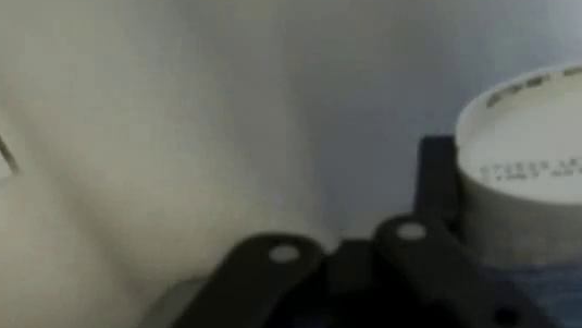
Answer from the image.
Question: How far is the point at (x=91, y=302) away from the point at (x=516, y=165)? Give it in cm. Roughly is fine.
Answer: ~26 cm

Question: How far is the point at (x=110, y=177) away from the point at (x=542, y=219)? Give it in cm. Roughly is fine.
Answer: ~22 cm

Question: How far is the point at (x=115, y=125) away from the point at (x=536, y=142)? Give it in cm. Roughly is fine.
Answer: ~19 cm

Question: Work out how far the point at (x=115, y=125) is from the camera's viewpoint. Give it in cm. Roughly is fine.
Answer: ~30 cm

Question: what depth is the point at (x=516, y=165) at
Give it in cm. Roughly is fine.
Answer: ~14 cm

